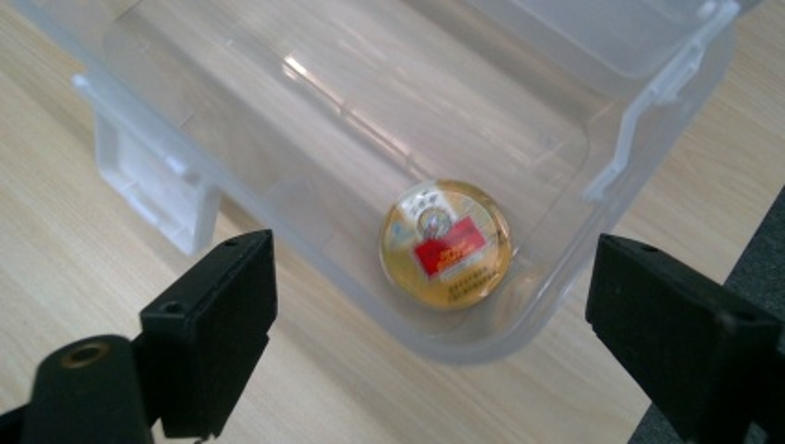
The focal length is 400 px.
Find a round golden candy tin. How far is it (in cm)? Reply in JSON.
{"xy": [445, 245], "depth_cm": 20.4}
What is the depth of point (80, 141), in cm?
25.4
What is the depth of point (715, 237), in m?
0.25
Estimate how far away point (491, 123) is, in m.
0.26
